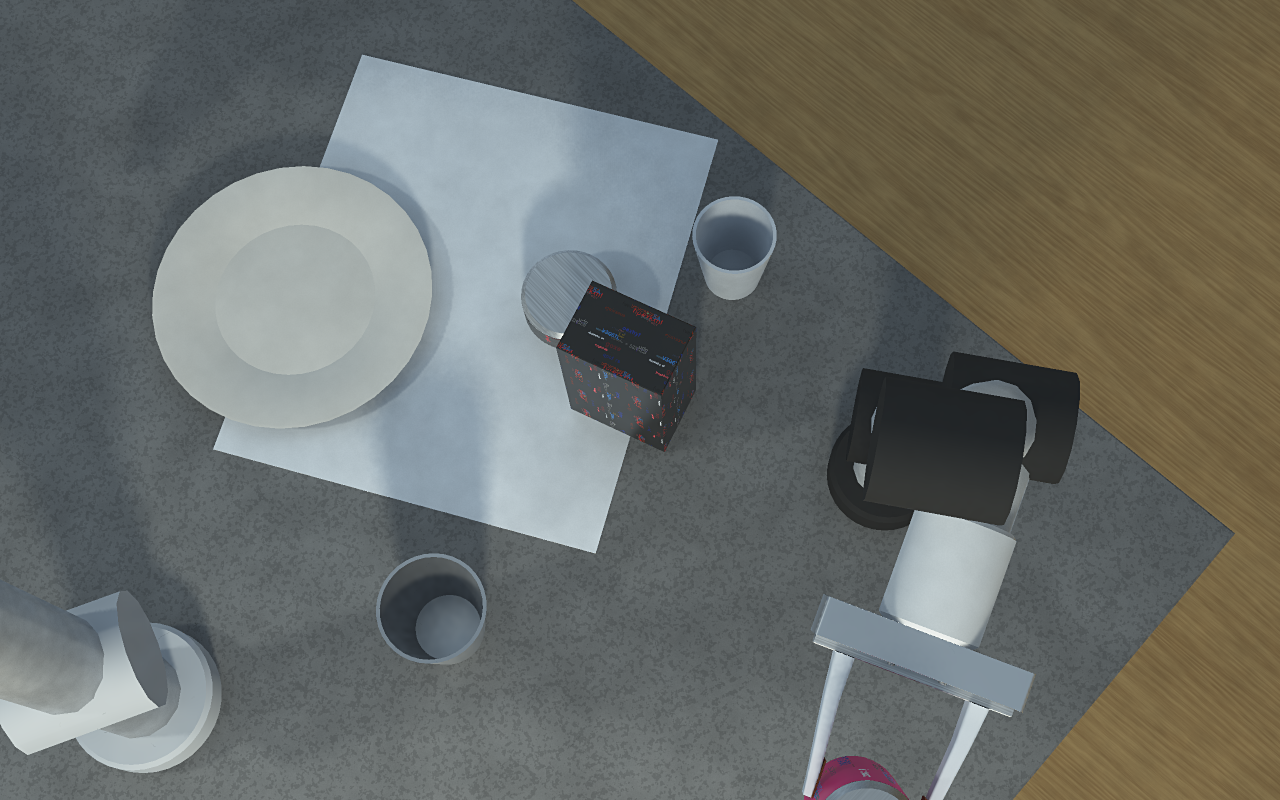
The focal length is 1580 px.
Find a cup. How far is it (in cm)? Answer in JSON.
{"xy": [733, 245], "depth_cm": 142.7}
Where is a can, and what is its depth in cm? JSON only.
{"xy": [559, 291], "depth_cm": 139.2}
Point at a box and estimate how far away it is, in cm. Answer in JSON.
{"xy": [628, 365], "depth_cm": 123.6}
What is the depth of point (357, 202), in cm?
145.0
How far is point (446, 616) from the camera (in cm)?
133.9
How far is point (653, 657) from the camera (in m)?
1.327
